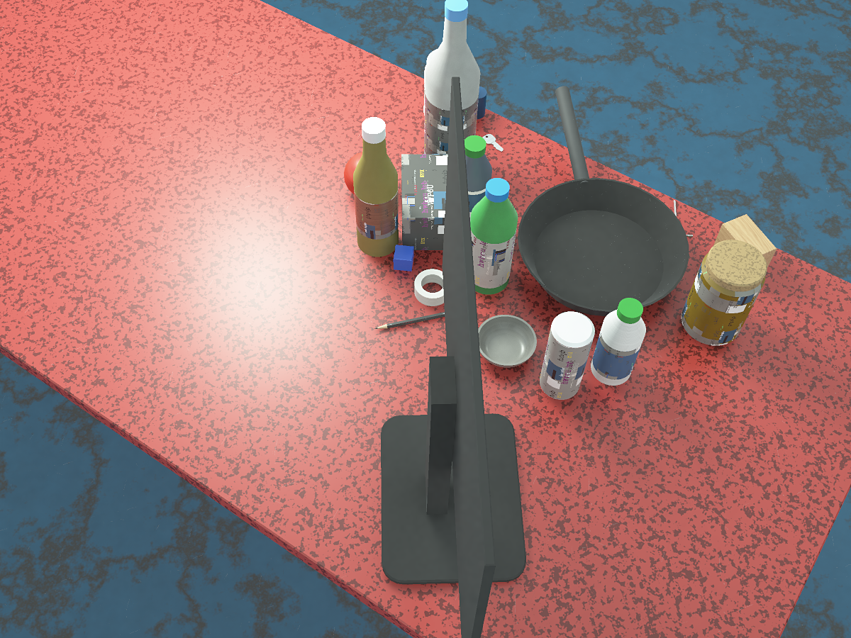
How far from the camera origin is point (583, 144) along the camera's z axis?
2.662 meters

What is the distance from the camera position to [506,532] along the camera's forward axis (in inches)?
46.29

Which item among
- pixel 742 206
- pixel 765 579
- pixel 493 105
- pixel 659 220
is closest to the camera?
pixel 765 579

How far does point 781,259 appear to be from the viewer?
1429 mm

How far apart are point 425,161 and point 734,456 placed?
0.588 meters

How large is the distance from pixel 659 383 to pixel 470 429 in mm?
565

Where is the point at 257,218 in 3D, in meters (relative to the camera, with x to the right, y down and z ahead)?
(-0.248, -0.148, 1.456)

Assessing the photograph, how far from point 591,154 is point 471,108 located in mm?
1320

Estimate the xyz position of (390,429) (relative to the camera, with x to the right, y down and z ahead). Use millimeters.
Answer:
(-45, 140, 1251)

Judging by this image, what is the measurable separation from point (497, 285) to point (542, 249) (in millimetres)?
105

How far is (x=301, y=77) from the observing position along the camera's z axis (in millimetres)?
1627

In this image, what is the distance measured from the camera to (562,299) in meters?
1.327

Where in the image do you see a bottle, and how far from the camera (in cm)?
(376, 193), 130.6 cm

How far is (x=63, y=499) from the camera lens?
6.764ft

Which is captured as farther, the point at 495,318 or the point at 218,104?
the point at 218,104

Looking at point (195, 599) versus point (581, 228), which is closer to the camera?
point (581, 228)

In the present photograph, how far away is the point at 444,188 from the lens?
4.585 ft

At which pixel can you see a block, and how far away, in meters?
(403, 258), 1.386 meters

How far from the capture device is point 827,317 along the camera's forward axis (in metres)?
1.372
